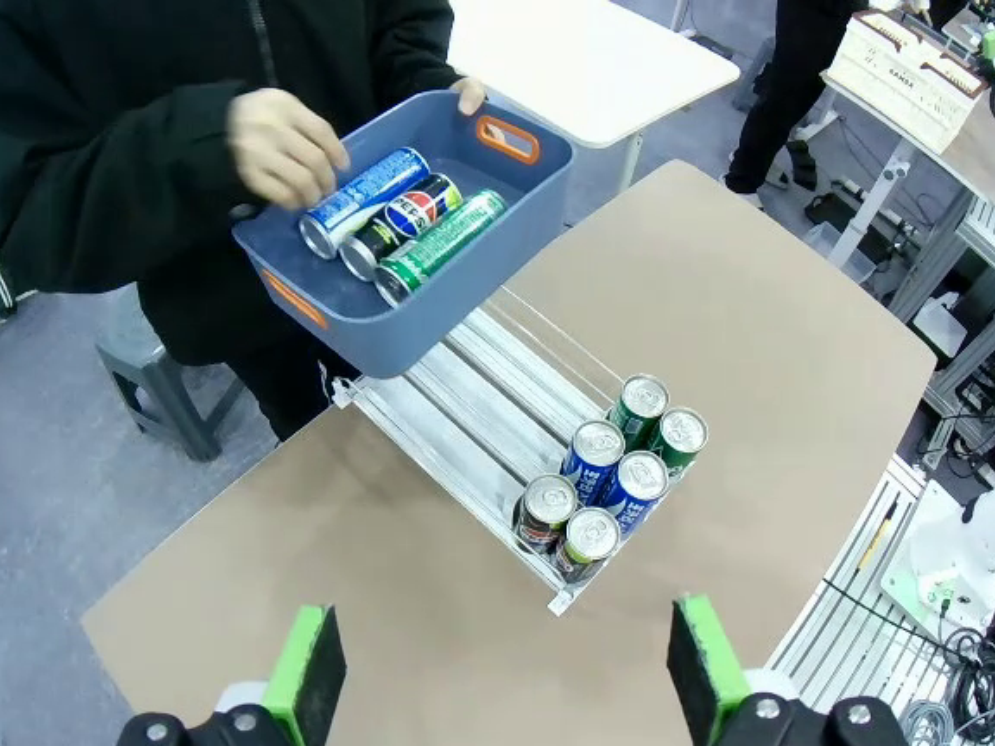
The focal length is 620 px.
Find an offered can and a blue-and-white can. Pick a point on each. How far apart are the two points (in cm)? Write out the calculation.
Offered can: at (595, 453), depth ~ 59.8 cm
Blue-and-white can: at (640, 482), depth ~ 58.5 cm
Difference across the image ~ 5.0 cm
Depth difference = 59.8 - 58.5 = 1.3 cm
Straight-line distance = sqrt(difference across the image**2 + depth difference**2) = sqrt(5.0**2 + 1.3**2) = 5.2 cm
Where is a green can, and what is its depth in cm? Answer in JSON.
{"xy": [403, 271], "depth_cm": 50.6}
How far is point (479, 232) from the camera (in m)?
0.532
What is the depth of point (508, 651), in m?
0.637
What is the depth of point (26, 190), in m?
0.415
